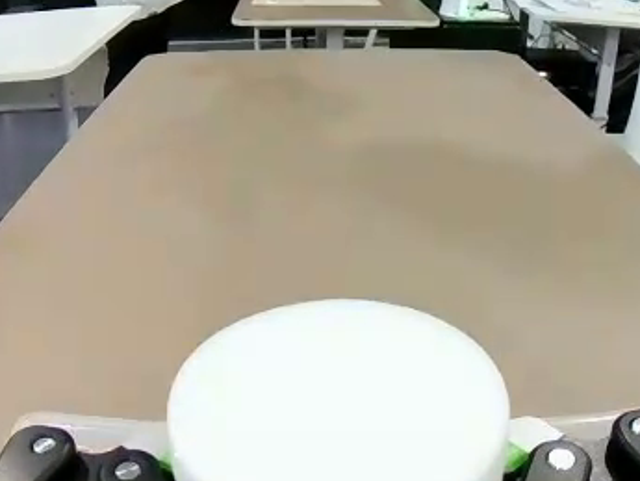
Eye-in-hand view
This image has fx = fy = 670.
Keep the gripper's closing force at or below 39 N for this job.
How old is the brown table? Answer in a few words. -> Can't tell from the photo
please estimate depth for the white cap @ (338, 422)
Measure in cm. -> Roughly 9.6cm.
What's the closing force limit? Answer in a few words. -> 39 N
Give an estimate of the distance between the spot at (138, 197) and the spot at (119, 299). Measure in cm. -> Roughly 15.7cm.
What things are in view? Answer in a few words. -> Brown table, white rounded object, black gripper parts, other tables
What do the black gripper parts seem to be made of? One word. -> Plastic
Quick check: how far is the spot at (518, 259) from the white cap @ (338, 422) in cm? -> Roughly 40.0cm.
